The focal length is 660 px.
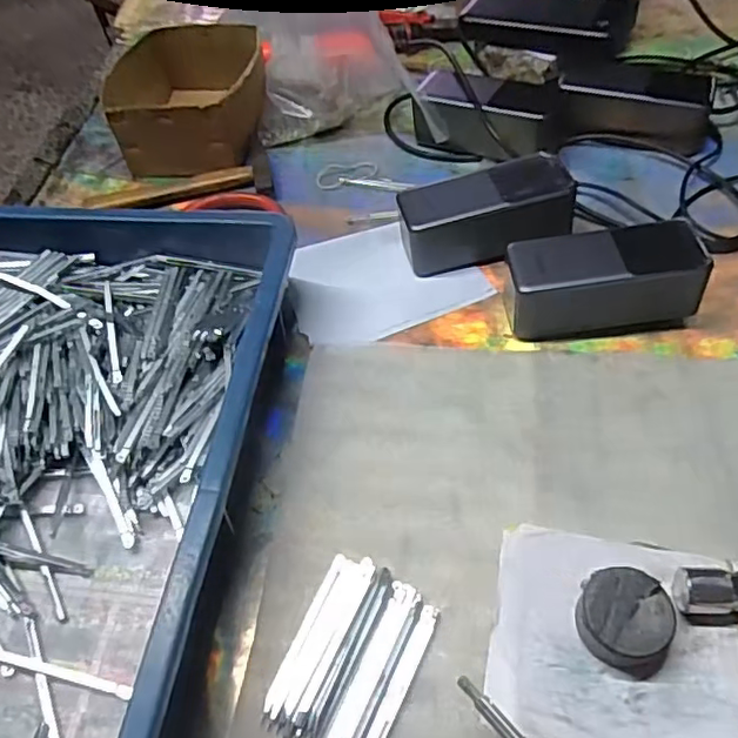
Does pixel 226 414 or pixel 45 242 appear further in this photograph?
pixel 45 242

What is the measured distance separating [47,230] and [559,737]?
45.4 centimetres

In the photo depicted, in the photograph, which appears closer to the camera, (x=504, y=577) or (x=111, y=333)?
(x=504, y=577)

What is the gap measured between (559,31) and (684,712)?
21.56 inches

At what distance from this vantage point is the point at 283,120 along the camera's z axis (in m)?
0.627

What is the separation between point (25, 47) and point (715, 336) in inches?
70.28

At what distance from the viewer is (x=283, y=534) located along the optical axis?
403mm

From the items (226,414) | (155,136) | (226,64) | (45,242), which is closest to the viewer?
(226,414)

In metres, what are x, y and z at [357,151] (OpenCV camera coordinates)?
(-0.010, -0.202, 0.616)

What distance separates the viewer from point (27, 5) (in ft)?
5.540

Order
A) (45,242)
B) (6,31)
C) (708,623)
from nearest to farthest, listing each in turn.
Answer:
(708,623) → (45,242) → (6,31)

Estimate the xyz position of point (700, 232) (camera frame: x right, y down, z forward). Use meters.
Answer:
(0.259, -0.107, 0.517)

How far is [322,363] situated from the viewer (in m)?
0.471

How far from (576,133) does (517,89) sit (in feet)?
0.207

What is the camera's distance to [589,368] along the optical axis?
45.7 cm

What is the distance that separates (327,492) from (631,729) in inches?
8.20

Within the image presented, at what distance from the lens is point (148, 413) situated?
42.1 centimetres

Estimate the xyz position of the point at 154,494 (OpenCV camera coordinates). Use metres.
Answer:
(-0.132, 0.077, 0.410)

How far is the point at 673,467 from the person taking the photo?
40.8 cm

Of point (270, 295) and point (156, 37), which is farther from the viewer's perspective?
point (156, 37)

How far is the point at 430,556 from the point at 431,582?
0.015 m

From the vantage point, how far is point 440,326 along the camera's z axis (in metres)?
0.488

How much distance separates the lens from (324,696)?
0.344 metres
